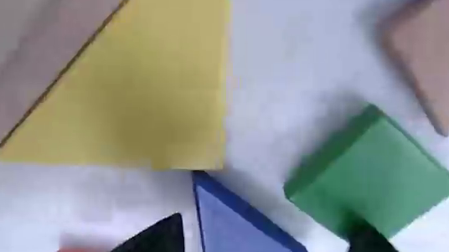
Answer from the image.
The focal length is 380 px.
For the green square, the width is 3.4 cm.
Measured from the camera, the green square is 10.5 cm away.
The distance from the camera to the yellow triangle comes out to 10.1 cm.
